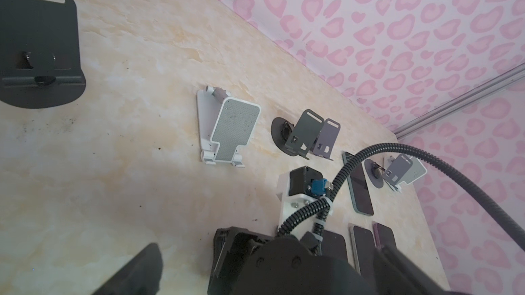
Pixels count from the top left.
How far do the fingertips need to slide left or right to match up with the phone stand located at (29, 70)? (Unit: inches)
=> left 8.8 inches
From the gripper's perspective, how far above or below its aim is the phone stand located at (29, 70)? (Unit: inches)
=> up 1.4 inches
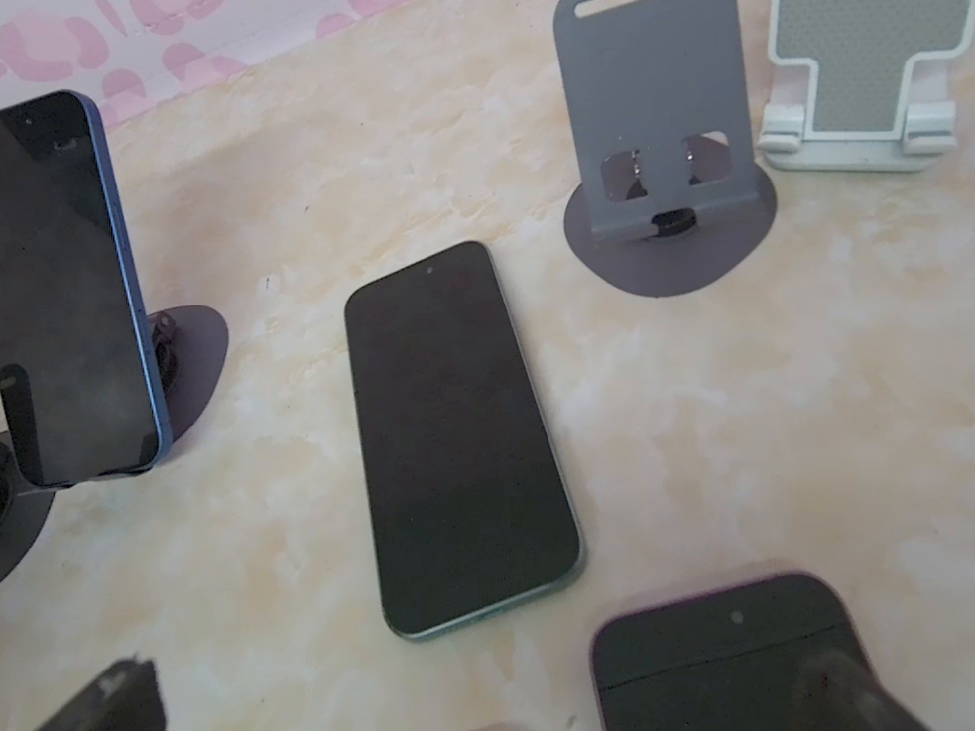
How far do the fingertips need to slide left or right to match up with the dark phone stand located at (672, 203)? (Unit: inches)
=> right 2.9 inches
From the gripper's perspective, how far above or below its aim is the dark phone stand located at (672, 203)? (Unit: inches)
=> up 0.5 inches
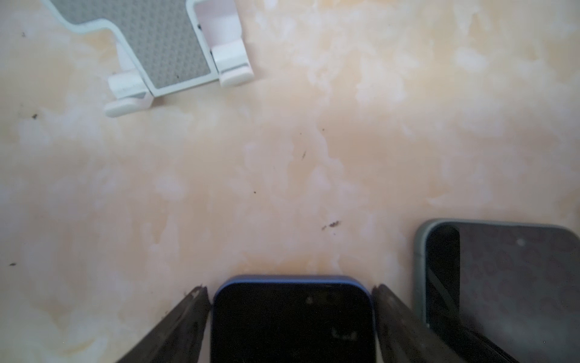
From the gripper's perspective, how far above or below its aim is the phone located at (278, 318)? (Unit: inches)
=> down 0.1 inches
